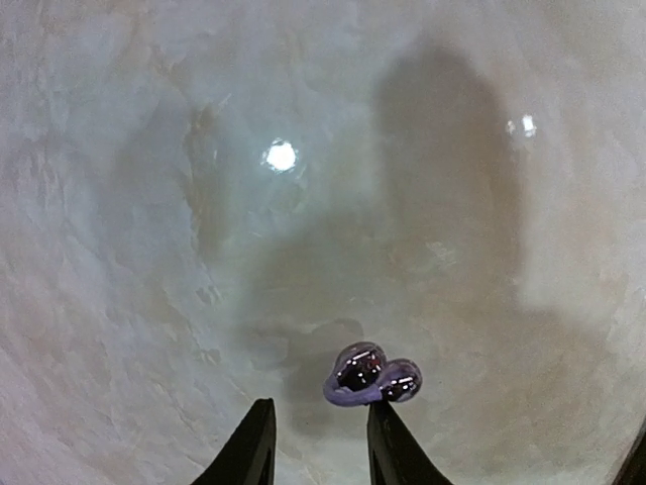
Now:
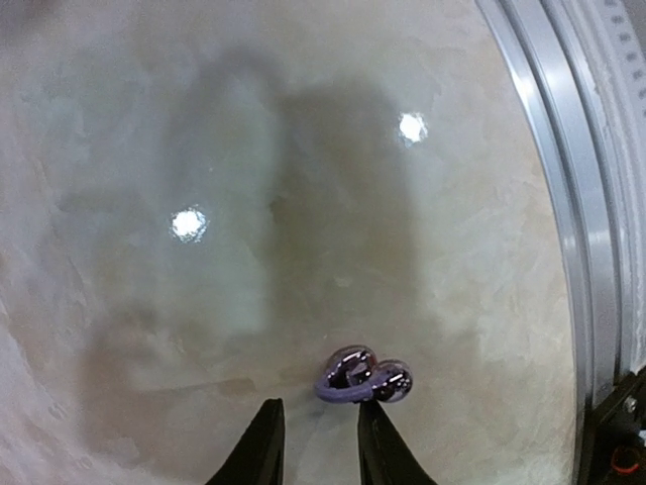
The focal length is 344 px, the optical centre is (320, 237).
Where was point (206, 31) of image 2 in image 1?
out of view
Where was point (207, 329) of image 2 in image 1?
[426, 247]
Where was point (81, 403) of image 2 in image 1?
[247, 293]
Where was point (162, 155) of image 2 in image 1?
[438, 75]
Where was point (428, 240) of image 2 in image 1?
[610, 228]
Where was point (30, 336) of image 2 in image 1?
[215, 210]
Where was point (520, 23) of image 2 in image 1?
out of view
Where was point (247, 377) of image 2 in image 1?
[440, 303]
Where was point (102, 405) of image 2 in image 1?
[273, 300]
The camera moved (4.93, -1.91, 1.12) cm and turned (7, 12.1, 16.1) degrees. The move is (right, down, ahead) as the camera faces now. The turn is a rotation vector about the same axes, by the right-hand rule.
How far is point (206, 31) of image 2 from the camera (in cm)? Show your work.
Match in image 1: out of view, so can't triangulate
Depth by eye: about 9.0 cm
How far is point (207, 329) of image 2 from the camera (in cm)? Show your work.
Match in image 1: (426, 247)
Lens distortion: too large to triangulate
Depth by eye: about 10.3 cm
